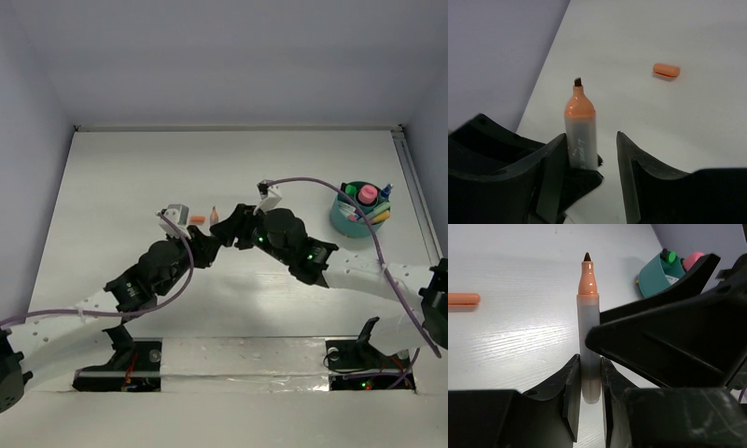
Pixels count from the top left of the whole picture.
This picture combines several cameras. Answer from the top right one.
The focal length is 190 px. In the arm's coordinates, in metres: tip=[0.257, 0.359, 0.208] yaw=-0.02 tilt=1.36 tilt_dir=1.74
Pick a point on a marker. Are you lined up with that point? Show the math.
Marker: at (580, 135)
Going straight down, the gripper lands at: (591, 137)
Offset right in the picture ≈ -0.001 m
Offset up in the picture ≈ -0.002 m
Picture right, in the arm's axes = (cos(yaw), sin(yaw)) = (cos(-0.02), sin(-0.02)) = (1.000, -0.020)
Picture up, in the arm's axes = (-sin(yaw), cos(yaw)) = (0.020, 1.000)
Move = offset right × picture right + offset up × picture up = -0.001 × (1.000, -0.020) + (-0.002) × (0.020, 1.000) = (-0.001, -0.002) m
New position = tip + move = (0.257, 0.359) + (-0.001, -0.002) = (0.256, 0.357) m
Distance to move = √((-0.001)² + (-0.002)²) = 0.002 m
Lined up (within 0.02 m)? 0.002 < 0.02, so yes
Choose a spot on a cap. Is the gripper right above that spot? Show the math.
Cap: at (666, 70)
Going straight down, the gripper lands at: (591, 137)
Offset right in the picture ≈ 0.021 m
Offset up in the picture ≈ 0.143 m
Picture right, in the arm's axes = (cos(yaw), sin(yaw)) = (cos(-0.02), sin(-0.02)) = (1.000, -0.020)
Picture up, in the arm's axes = (-sin(yaw), cos(yaw)) = (0.020, 1.000)
Move = offset right × picture right + offset up × picture up = 0.021 × (1.000, -0.020) + 0.143 × (0.020, 1.000) = (0.024, 0.143) m
New position = tip + move = (0.257, 0.359) + (0.024, 0.143) = (0.281, 0.502) m
Distance to move = √(0.024² + 0.143²) = 0.145 m
Lined up (within 0.02 m)? 0.145 ≥ 0.02, so no
